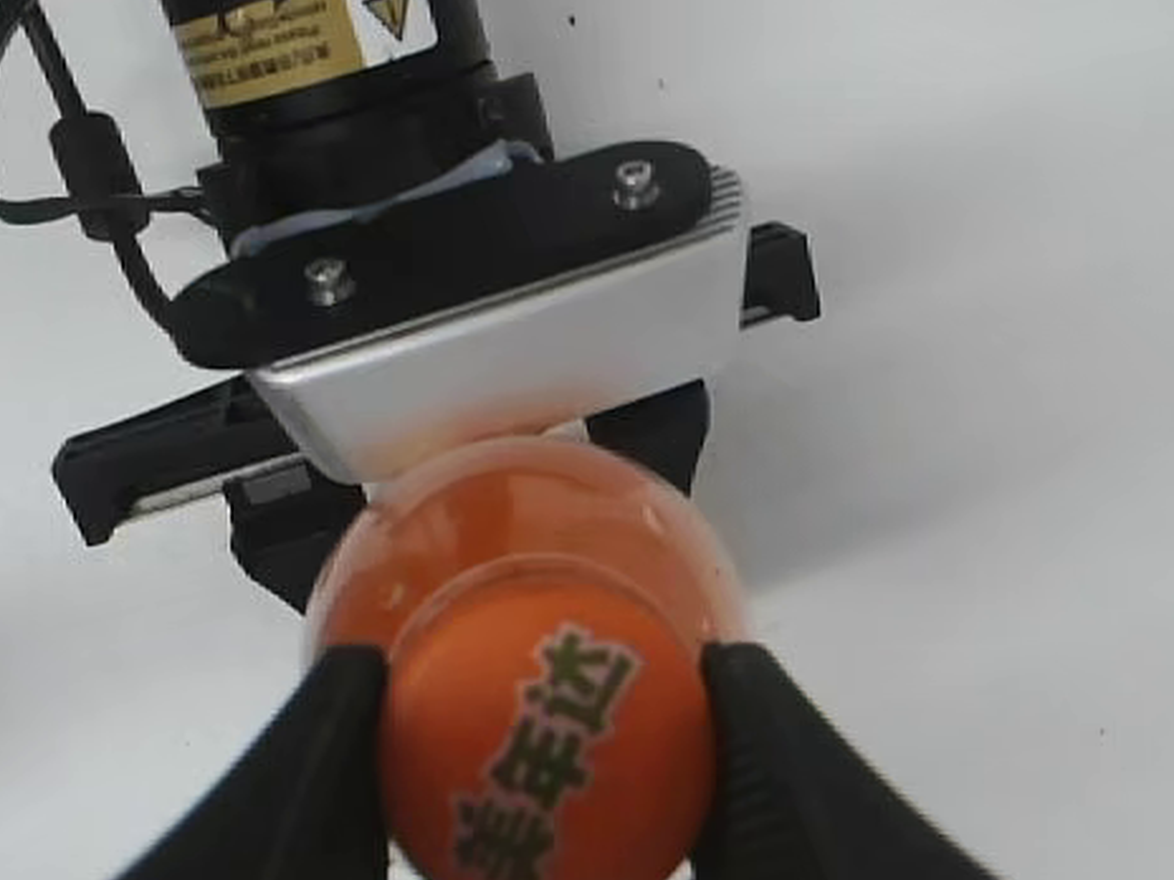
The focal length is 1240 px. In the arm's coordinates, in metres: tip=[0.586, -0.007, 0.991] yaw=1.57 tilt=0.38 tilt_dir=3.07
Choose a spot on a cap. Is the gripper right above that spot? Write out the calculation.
Cap: at (550, 777)
Where the gripper would land: (548, 738)
Offset right in the image ≈ -0.001 m
Offset up in the image ≈ 0.001 m
Image right, in the arm's axes = (cos(yaw), sin(yaw)) = (cos(1.57), sin(1.57)) = (0.001, 1.000)
Image up, in the arm's axes = (-sin(yaw), cos(yaw)) = (-1.000, 0.001)
Move = offset right × image right + offset up × image up = -0.001 × (0.001, 1.000) + 0.001 × (-1.000, 0.001) = (-0.001, -0.001) m
Target = tip + move = (0.586, -0.007) + (-0.001, -0.001) = (0.585, -0.008) m
Distance to move = √((-0.001)² + (-0.001)²) = 0.001 m
Lined up (within 0.02 m)? 0.001 < 0.02, so yes
